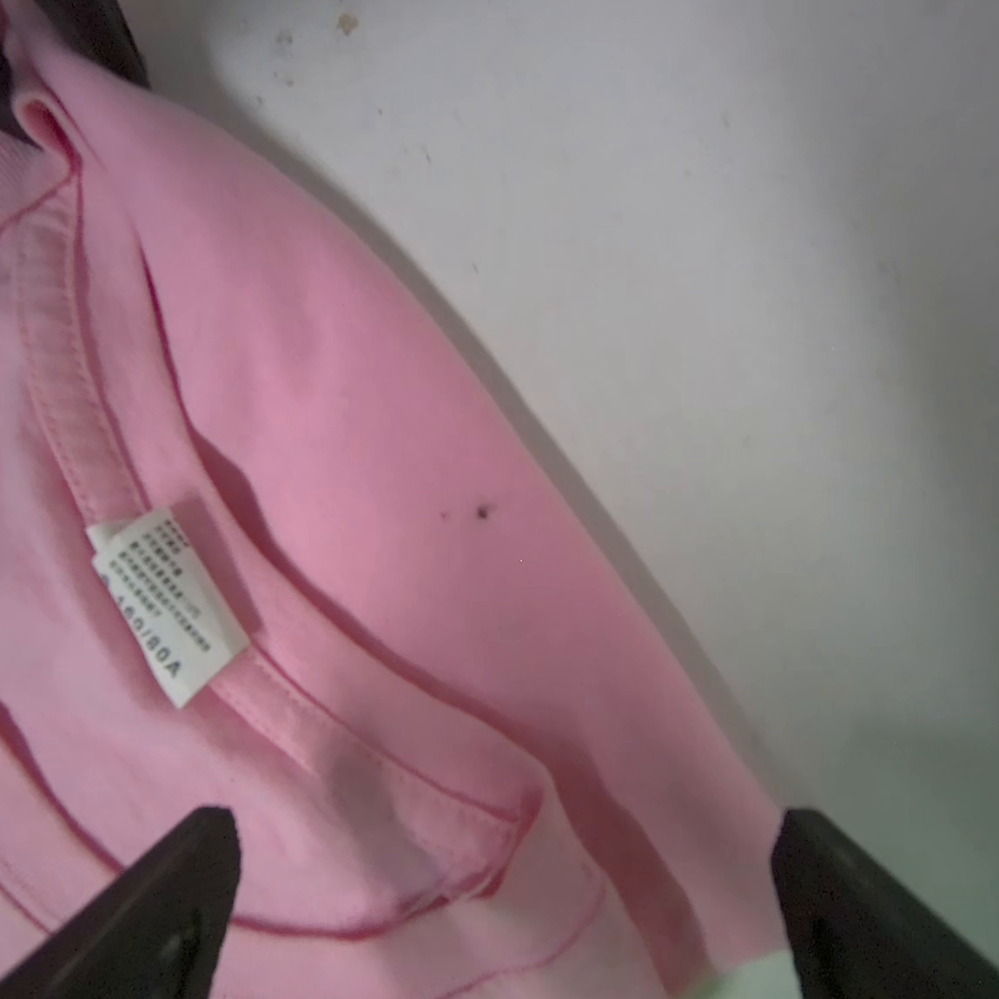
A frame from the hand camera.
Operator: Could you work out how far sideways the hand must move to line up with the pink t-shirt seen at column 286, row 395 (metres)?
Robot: It's 0.042 m left.
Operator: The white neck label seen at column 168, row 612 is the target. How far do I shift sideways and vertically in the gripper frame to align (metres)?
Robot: It's 0.063 m left and 0.021 m up.
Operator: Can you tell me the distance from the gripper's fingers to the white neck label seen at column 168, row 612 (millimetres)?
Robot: Something like 72 mm.
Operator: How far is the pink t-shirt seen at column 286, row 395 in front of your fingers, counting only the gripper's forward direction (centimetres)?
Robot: 5.2 cm.
